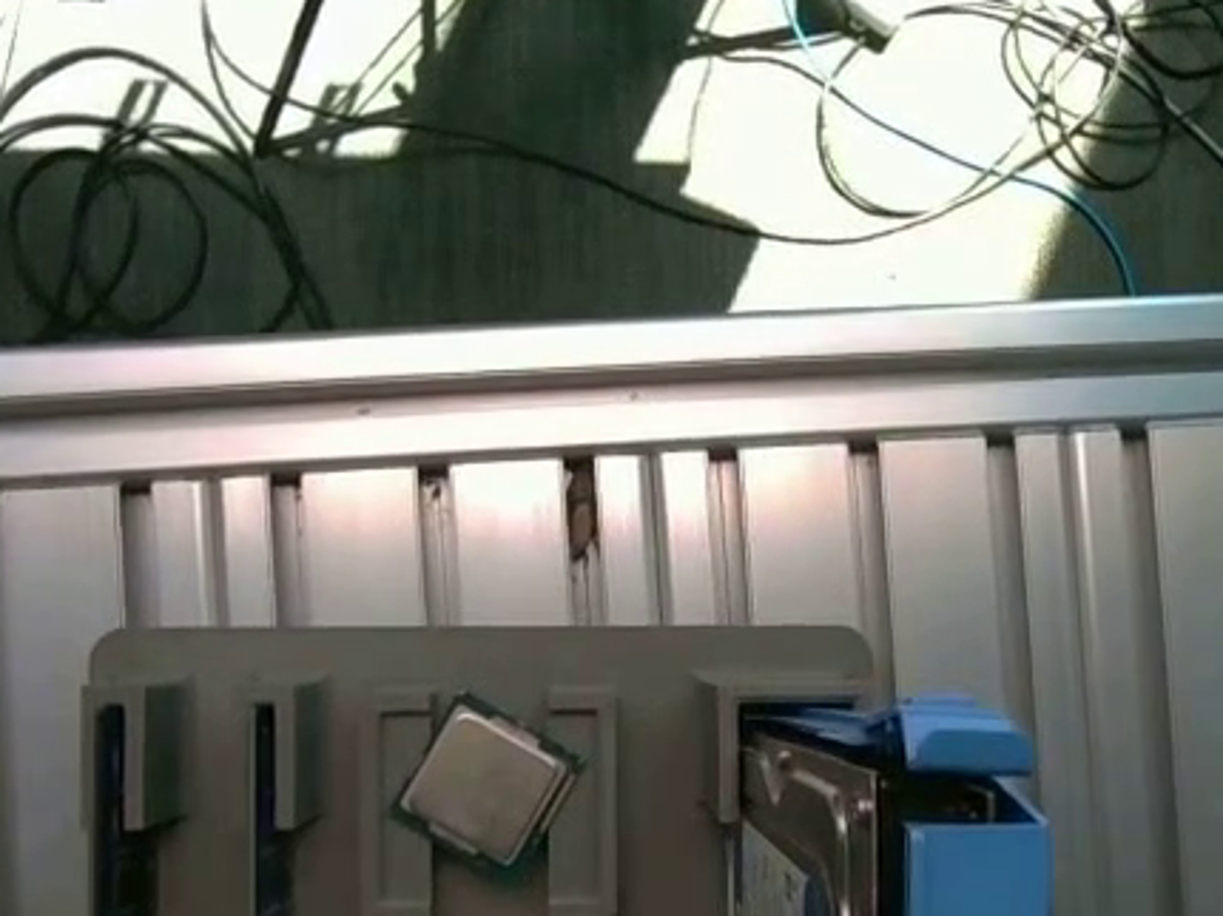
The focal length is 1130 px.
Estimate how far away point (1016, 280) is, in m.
1.196
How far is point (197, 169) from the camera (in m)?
1.130
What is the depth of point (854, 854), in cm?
16.6
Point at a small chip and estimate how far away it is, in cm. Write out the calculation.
Position in the image: (484, 789)
Opposite edges: (428, 752), (548, 823)
Apparent span = √((548 - 428)² + (823 - 752)²) = 139 px
True span ≈ 3.5 cm
Distance = focal length × true span / apparent span = 1130 × 3.5 / 139 = 28.5 cm
